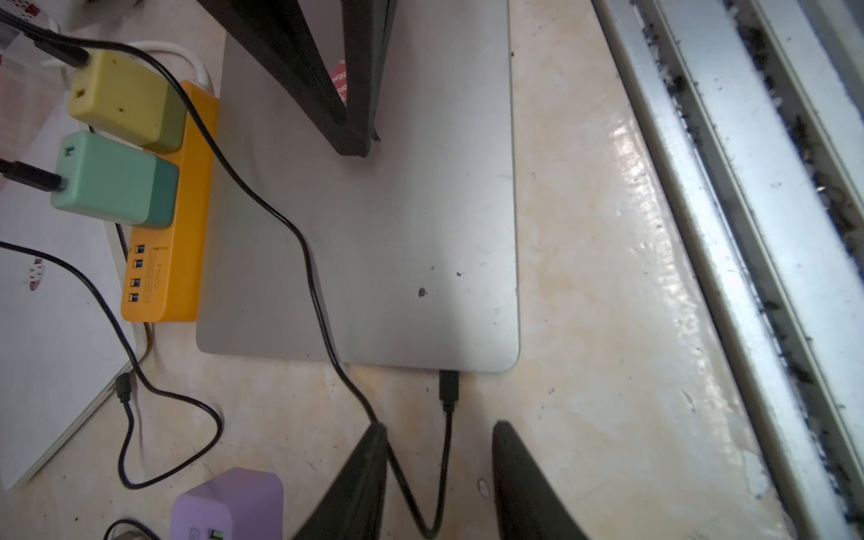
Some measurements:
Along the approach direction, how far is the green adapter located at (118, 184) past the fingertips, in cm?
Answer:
11.2 cm
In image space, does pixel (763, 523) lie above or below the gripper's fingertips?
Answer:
below
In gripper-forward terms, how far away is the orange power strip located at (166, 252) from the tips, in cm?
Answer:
11.5 cm
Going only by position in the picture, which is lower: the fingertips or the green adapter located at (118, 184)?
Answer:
the fingertips
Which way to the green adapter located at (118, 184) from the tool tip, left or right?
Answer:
left
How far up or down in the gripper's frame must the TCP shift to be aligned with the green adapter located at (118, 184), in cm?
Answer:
4.9 cm up
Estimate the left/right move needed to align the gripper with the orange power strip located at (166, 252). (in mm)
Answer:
173 mm left
